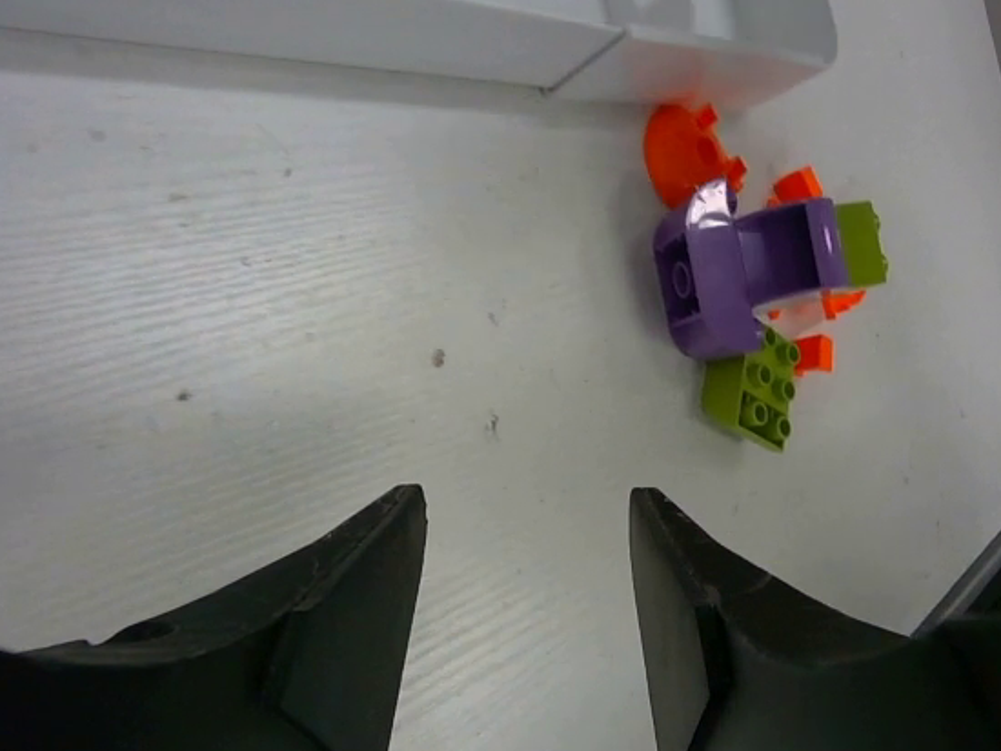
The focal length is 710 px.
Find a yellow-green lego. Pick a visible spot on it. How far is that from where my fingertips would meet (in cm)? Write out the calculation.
Where the fingertips would meet: pixel (536, 502), depth ~ 14.9 cm
Yellow-green lego: pixel (748, 391), depth ~ 27.6 cm
Forward = object depth - fingertip depth = 27.6 - 14.9 = 12.7 cm
Right of the fingertips ~ 7.7 cm
Down from the fingertips ~ -2.9 cm
Total distance = sqrt(forward**2 + right**2 + down**2) = sqrt(12.7**2 + 7.7**2 + (-2.9)**2) = 15.1 cm
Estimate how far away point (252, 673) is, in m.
0.067
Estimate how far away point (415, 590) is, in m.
0.140
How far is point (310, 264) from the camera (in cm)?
19.1
